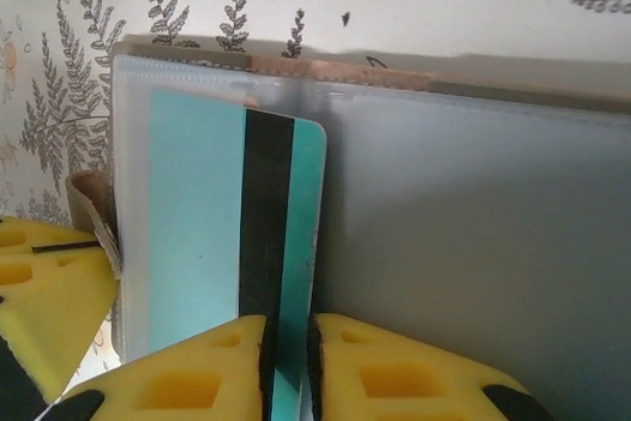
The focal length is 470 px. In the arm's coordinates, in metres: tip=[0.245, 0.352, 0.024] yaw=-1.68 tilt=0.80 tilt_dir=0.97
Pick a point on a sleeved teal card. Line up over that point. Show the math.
Sleeved teal card: at (235, 170)
Going straight down, the gripper lands at: (303, 330)
Gap right in the image ≈ -0.020 m
Gap up in the image ≈ 0.032 m
Image right, in the arm's axes = (cos(yaw), sin(yaw)) = (cos(-1.68), sin(-1.68)) = (-0.109, -0.994)
Image up, in the arm's axes = (-sin(yaw), cos(yaw)) = (0.994, -0.109)
Move = gap right * image right + gap up * image up = -0.020 * (-0.109, -0.994) + 0.032 * (0.994, -0.109) = (0.034, 0.016) m
New position = tip + move = (0.245, 0.352) + (0.034, 0.016) = (0.279, 0.368) m
Length of the move = sqrt(0.034^2 + 0.016^2) = 0.038 m
Already lined up (within 0.02 m)? 0.038 >= 0.02, so no
